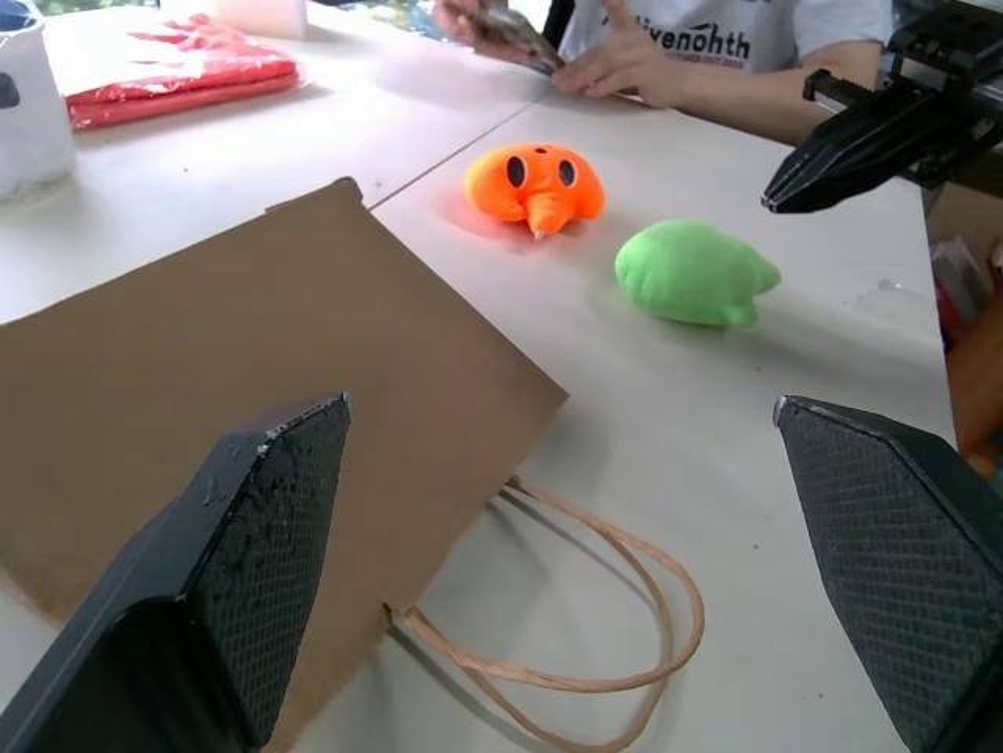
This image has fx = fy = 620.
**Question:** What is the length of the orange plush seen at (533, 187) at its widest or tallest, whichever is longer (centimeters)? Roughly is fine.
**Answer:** roughly 10 centimeters

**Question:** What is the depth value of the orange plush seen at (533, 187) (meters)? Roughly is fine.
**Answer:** roughly 0.43 meters

